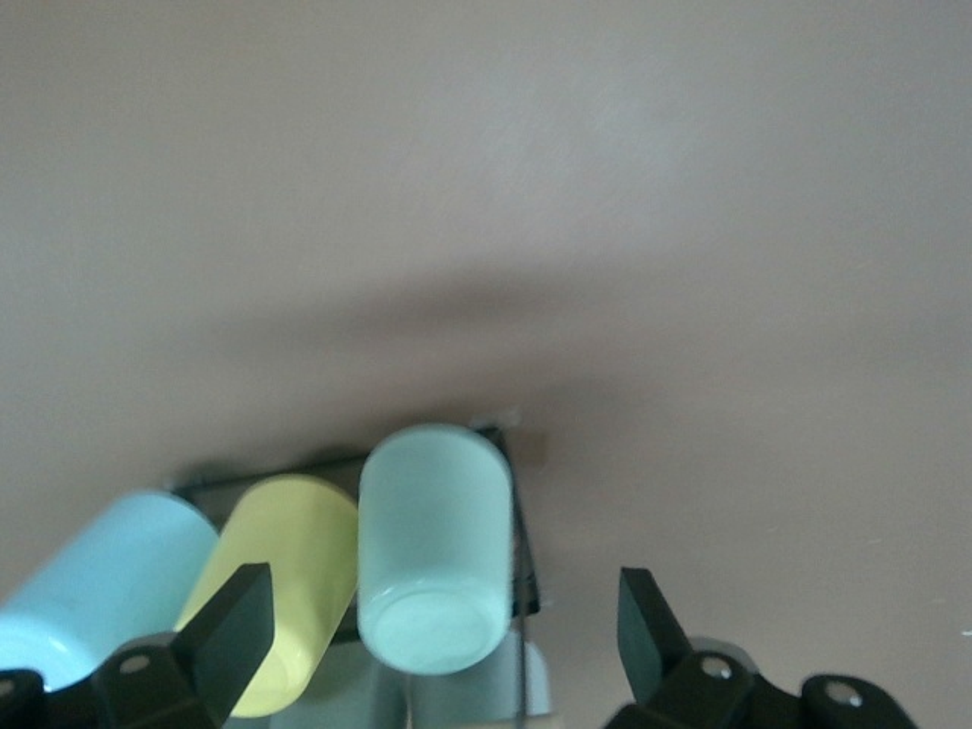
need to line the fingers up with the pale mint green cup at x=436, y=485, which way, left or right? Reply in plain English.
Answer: In this image, the pale mint green cup at x=436, y=485 sits on the gripper's left.
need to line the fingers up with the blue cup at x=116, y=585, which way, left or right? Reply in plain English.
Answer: In this image, the blue cup at x=116, y=585 sits on the gripper's left.
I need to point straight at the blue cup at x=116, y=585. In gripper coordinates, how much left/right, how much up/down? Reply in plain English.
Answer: To line the gripper up with the blue cup at x=116, y=585 in its own frame, it should move 15.5 centimeters to the left and 4.8 centimeters down.
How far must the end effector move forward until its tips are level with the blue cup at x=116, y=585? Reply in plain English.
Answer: To be level with the blue cup at x=116, y=585, the gripper must still advance 9.2 centimeters.
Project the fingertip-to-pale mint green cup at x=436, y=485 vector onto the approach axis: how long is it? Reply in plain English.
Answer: The pale mint green cup at x=436, y=485 lies ahead of the gripper tips, along the gripper axis, by 8.3 centimeters.
